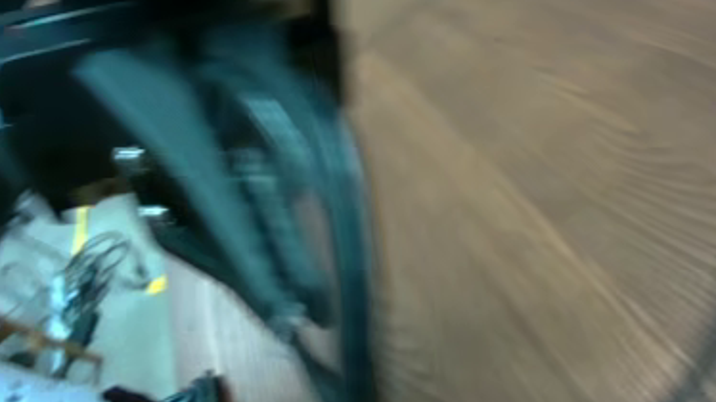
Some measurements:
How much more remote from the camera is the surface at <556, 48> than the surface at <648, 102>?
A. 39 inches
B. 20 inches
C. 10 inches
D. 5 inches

D. 5 inches

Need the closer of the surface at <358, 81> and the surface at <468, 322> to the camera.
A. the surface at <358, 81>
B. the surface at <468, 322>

B. the surface at <468, 322>

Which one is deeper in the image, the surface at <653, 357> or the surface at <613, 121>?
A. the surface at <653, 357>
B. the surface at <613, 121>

B. the surface at <613, 121>

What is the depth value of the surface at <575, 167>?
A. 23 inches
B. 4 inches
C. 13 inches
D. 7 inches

A. 23 inches

